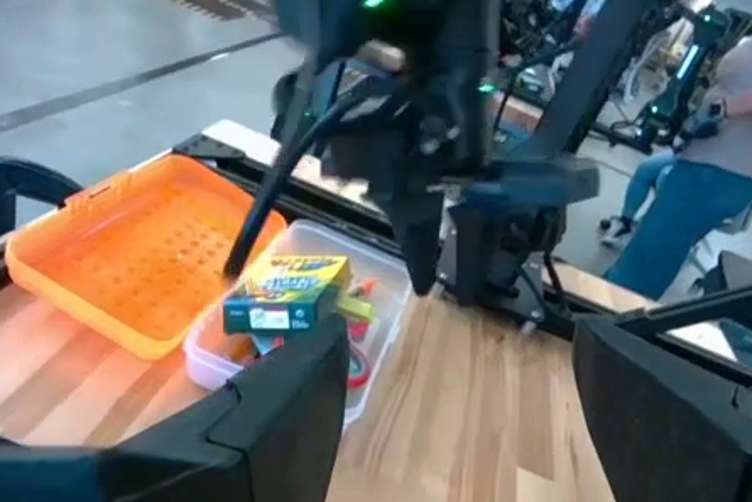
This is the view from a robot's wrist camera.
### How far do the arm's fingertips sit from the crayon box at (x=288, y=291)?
33.4 cm

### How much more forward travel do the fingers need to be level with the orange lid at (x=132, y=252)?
33.9 cm

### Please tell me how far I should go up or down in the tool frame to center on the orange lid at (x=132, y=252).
down 10.7 cm

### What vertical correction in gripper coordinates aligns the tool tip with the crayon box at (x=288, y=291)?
down 12.0 cm

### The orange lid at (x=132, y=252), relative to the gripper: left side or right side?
left

